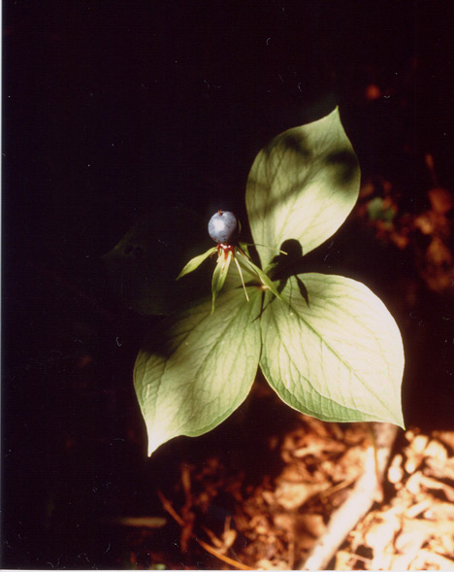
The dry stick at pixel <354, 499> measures 11 millimeters across.
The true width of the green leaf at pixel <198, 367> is 48 millimeters.
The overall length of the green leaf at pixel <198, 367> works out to 85 millimeters.
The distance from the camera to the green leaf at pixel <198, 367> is 311 millimeters.
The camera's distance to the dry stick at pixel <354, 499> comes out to 352 millimeters.
